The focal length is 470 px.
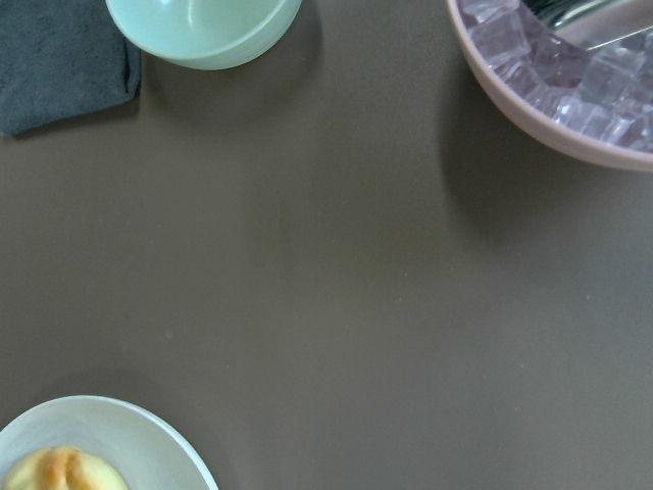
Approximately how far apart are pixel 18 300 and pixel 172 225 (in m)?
0.136

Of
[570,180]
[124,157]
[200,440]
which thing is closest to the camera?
[570,180]

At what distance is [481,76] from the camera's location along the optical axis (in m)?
0.207

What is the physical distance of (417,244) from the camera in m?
0.287

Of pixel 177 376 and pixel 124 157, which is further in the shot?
pixel 124 157

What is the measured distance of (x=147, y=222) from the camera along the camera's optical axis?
0.330 m

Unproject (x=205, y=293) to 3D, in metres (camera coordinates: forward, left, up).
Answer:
(0.315, 0.082, -0.033)

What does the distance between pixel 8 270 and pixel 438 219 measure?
1.034ft

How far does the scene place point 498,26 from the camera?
225mm

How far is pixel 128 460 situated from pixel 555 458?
25.9 centimetres

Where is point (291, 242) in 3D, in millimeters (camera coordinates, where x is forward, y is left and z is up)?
(305, 24, 1)

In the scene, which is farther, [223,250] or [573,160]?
[223,250]

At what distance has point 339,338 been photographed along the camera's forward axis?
292 mm

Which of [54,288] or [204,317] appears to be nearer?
[204,317]

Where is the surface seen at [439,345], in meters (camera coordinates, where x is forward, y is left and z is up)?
(0.278, -0.066, -0.060)

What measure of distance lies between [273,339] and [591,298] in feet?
0.616

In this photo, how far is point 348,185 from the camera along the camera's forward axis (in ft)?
0.986

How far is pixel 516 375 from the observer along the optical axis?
0.267 m

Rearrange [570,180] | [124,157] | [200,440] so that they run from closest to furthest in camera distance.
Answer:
[570,180]
[200,440]
[124,157]

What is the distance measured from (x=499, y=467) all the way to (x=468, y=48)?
221 mm

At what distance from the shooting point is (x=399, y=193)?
0.292 metres

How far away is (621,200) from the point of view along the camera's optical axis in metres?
0.264

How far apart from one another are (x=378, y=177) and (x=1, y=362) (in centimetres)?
30.5
